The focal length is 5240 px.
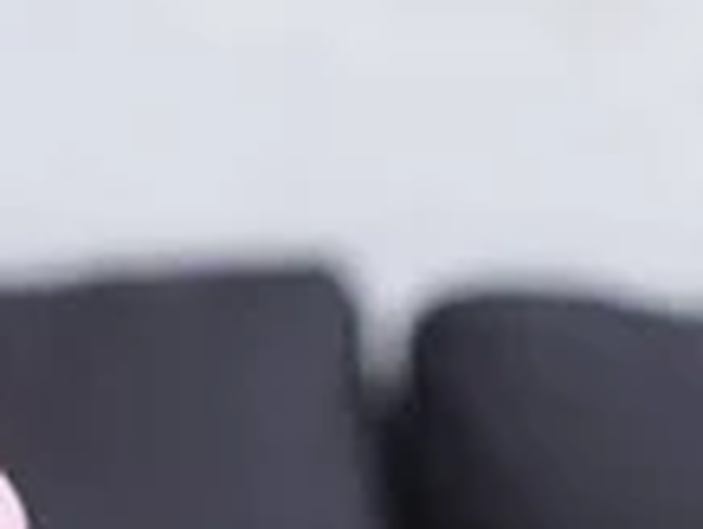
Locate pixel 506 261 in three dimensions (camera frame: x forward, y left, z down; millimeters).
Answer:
(3060, -90, -2)

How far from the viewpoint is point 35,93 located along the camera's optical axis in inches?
117

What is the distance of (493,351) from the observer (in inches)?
112

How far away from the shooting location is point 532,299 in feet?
9.37

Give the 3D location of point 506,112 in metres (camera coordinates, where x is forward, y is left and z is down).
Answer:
(3.02, -0.09, -0.09)

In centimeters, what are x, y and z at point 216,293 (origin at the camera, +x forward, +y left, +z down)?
(284, 7, 2)

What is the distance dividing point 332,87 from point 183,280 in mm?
207

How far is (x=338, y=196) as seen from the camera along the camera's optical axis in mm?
3034

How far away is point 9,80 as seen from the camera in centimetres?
297

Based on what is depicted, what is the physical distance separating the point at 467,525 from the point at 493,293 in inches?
5.3

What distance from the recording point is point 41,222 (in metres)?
3.01

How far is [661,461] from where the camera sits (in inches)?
110

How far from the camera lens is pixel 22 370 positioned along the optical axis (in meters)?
2.75

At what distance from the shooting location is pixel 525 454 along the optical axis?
281 centimetres
